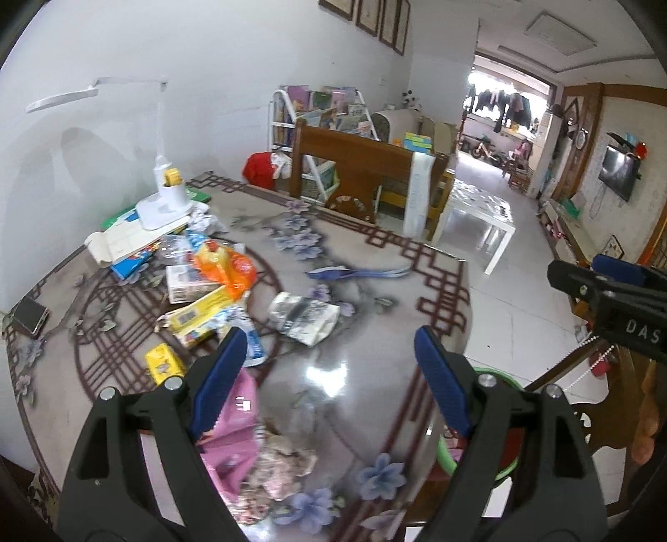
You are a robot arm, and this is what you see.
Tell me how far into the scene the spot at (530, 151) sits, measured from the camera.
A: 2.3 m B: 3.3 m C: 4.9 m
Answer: B
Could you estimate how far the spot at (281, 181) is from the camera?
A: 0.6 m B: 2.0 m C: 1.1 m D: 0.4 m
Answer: C
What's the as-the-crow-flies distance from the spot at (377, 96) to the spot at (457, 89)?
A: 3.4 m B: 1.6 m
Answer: B
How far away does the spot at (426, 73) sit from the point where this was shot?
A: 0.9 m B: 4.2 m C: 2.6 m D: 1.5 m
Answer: C
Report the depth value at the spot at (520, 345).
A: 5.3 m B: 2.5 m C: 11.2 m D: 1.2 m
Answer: D
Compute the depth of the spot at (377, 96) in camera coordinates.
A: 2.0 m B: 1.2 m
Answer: A
